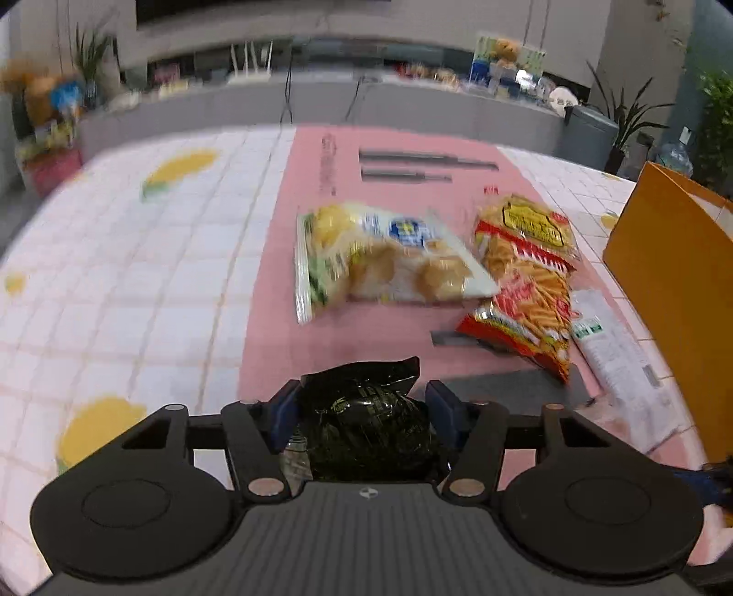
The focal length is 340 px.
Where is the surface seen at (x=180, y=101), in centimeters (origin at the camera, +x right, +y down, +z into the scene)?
(-80.4, -88.6, 110.3)

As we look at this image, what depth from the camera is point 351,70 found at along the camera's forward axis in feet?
4.319

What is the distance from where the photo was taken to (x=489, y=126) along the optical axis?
1294 millimetres

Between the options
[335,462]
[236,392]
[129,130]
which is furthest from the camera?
[129,130]

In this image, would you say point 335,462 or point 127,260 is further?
point 127,260

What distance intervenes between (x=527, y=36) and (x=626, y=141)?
80.6 cm

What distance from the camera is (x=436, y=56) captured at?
1286 millimetres

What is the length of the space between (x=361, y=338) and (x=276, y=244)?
0.107 metres

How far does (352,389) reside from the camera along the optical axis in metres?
0.123

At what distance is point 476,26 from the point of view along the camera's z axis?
1127 millimetres

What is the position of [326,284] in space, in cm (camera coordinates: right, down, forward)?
(-2.2, -1.3, 17.9)

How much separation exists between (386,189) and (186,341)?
0.229m

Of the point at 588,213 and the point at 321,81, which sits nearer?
the point at 588,213

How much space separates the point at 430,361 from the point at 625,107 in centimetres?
204.5

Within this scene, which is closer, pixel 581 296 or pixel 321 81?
pixel 581 296

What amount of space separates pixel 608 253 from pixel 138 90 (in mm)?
2008

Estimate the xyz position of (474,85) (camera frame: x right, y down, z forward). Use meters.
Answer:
(0.488, -1.031, 1.288)

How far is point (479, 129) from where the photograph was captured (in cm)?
130.7

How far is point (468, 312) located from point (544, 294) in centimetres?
5.3

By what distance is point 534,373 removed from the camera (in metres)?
0.190

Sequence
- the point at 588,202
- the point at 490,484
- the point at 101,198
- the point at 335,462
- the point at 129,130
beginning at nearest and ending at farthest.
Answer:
the point at 490,484 → the point at 335,462 → the point at 101,198 → the point at 588,202 → the point at 129,130

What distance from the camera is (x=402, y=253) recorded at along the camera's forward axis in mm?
184

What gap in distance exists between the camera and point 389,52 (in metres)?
1.271
